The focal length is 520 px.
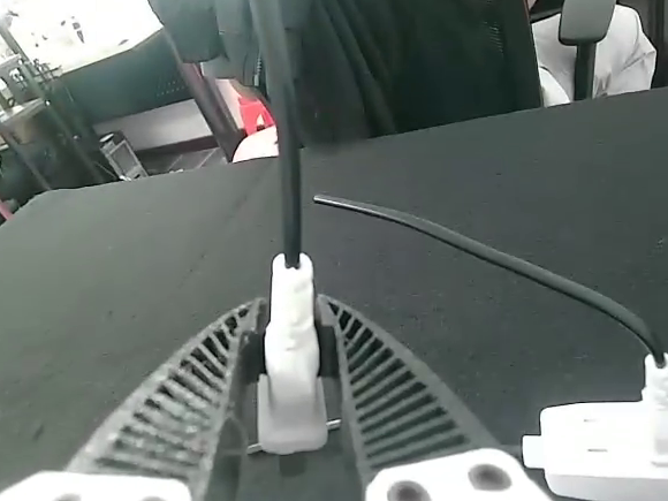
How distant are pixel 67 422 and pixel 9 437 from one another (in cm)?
4.8

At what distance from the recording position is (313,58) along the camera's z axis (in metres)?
0.537

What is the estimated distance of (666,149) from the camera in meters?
0.328

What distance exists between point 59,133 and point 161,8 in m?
1.838

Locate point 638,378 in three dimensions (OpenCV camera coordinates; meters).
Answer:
(0.125, 0.052, 0.217)

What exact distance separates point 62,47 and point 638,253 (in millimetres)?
2513

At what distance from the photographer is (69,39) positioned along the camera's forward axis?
7.246 feet

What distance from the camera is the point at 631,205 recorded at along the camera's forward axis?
0.982 ft

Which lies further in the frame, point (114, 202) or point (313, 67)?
point (114, 202)

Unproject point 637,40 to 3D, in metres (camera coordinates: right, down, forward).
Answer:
(0.484, -0.335, 0.837)

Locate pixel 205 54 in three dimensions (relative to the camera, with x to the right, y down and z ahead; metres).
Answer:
(-0.152, -0.232, 0.617)

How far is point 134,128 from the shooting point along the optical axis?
2418 mm

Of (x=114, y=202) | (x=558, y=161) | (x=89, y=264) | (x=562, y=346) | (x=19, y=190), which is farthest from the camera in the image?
(x=19, y=190)

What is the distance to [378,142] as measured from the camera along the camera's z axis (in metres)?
0.485

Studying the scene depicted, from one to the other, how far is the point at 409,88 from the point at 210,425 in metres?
0.583

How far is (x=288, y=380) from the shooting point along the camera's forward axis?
4.69 inches

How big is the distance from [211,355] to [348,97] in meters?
0.496

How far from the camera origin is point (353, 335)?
12.0 cm

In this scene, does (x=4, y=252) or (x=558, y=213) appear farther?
(x=4, y=252)

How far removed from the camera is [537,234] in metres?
0.308

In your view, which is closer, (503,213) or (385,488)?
(385,488)

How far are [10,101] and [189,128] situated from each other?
0.706 metres

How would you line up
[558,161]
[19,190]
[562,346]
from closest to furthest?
1. [562,346]
2. [558,161]
3. [19,190]
